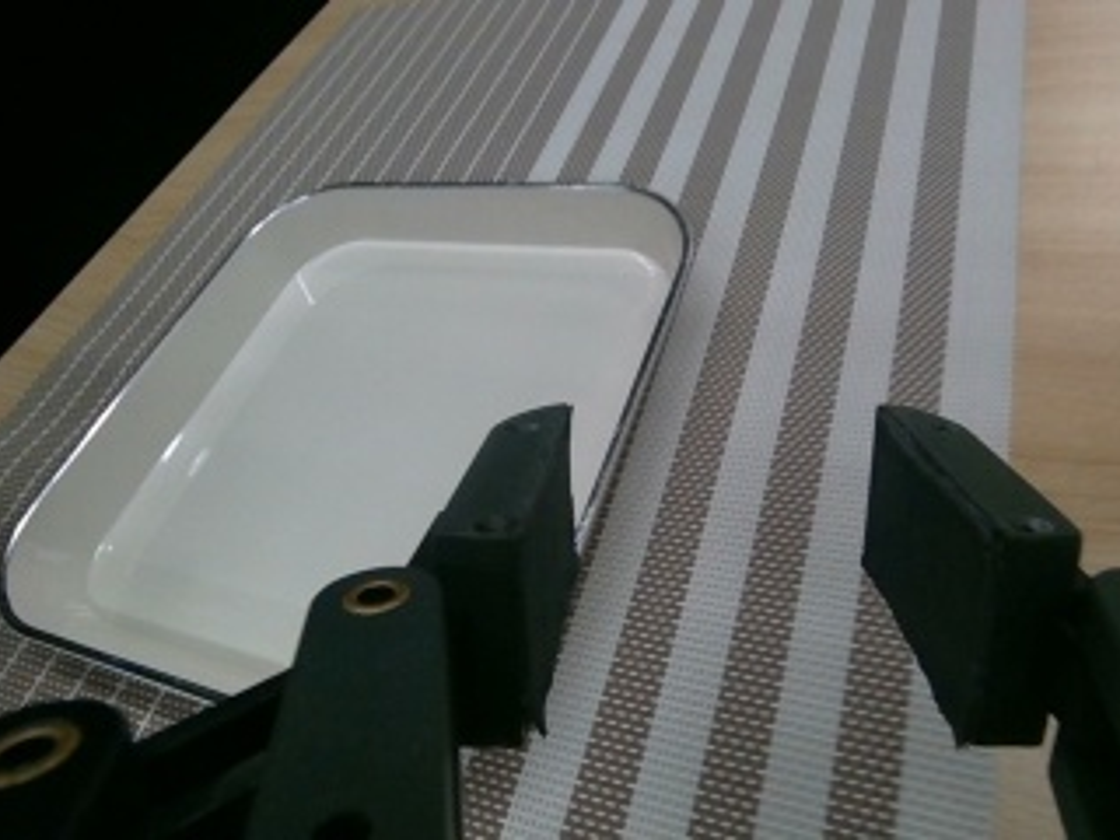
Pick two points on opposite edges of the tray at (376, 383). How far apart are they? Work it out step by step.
Real size ~ 18.9 cm
Edges: (2, 571), (685, 248)
Size in pixels = sqrt((685 - 2)**2 + (571 - 248)**2) = 756 px
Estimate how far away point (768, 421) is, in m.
0.176
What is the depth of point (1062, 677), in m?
0.072
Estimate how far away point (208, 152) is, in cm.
32.5
